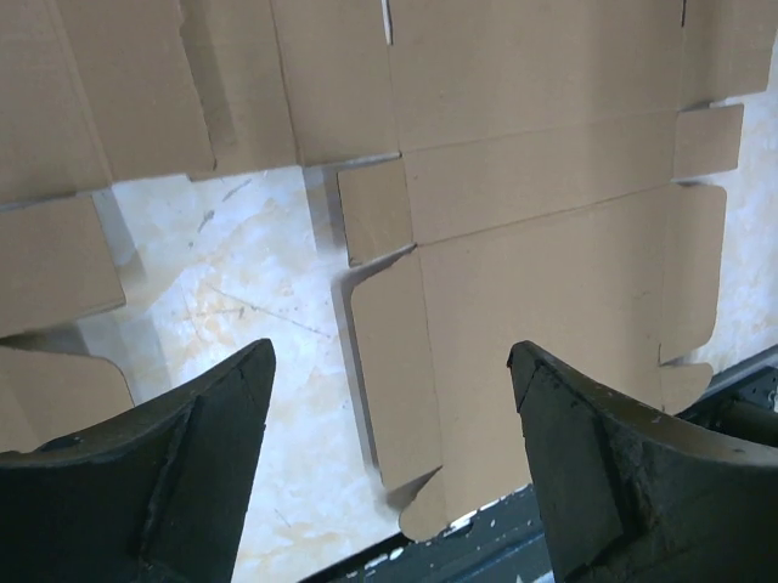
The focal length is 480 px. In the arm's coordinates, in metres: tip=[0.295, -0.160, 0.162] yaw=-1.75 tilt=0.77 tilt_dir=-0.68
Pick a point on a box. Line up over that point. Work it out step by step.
Box: pixel (547, 279)
Going straight down, the gripper lands at: (295, 276)
Gap right in the picture: about 0.198 m
Gap up in the picture: about -0.021 m
Picture right, in the arm's axes = (cos(yaw), sin(yaw)) = (cos(-1.75), sin(-1.75)) = (-0.178, -0.984)
Picture up, in the arm's axes = (-sin(yaw), cos(yaw)) = (0.984, -0.178)
Move = gap right * picture right + gap up * picture up = 0.198 * (-0.178, -0.984) + (-0.021) * (0.984, -0.178) = (-0.056, -0.191) m
Goal = tip + move = (0.295, -0.160) + (-0.056, -0.191) = (0.239, -0.351) m
Length of the move = sqrt((-0.056)^2 + (-0.191)^2) = 0.199 m
Lined up to begin with (within 0.02 m)? 0.199 >= 0.02, so no
